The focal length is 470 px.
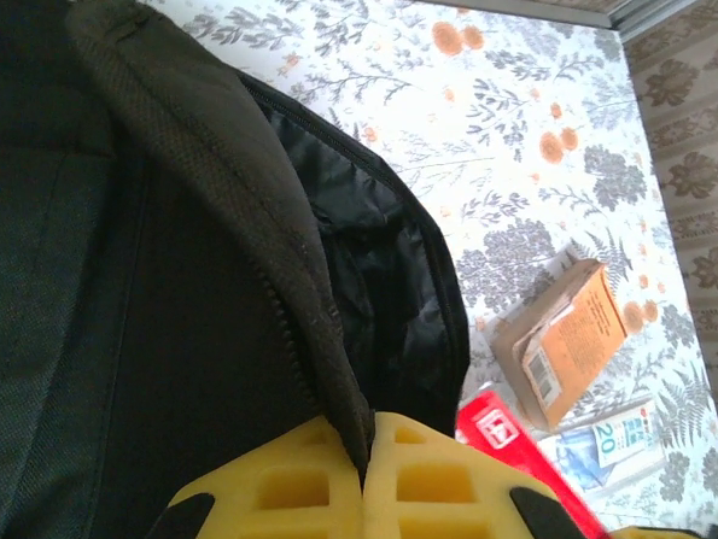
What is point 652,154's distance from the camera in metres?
0.724

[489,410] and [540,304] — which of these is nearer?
[489,410]

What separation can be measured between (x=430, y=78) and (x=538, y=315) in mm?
271

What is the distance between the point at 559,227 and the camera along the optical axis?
553 millimetres

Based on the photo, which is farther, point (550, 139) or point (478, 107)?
point (550, 139)

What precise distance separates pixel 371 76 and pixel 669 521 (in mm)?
624

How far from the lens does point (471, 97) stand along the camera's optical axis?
0.515m

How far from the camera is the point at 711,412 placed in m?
0.648

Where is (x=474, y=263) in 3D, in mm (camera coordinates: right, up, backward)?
(118, 6, -482)

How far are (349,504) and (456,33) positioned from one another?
0.555m

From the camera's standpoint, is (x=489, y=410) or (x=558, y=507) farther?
(x=489, y=410)

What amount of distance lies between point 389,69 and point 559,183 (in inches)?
9.92

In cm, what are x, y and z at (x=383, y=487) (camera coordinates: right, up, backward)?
(0.3, -3.0, -6.5)

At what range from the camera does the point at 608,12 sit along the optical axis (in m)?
0.697

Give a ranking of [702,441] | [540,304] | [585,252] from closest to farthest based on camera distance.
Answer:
1. [540,304]
2. [585,252]
3. [702,441]

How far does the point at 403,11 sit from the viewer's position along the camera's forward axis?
48.7 cm

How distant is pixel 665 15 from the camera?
2.209ft

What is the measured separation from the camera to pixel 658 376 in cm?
60.3

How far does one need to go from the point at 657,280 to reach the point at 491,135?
0.322 meters

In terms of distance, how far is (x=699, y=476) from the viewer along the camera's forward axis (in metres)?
0.612

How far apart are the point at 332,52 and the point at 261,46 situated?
0.070 meters

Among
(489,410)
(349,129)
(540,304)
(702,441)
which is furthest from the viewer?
(702,441)

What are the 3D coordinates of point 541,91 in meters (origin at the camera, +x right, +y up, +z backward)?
(0.224, 0.219, -0.575)
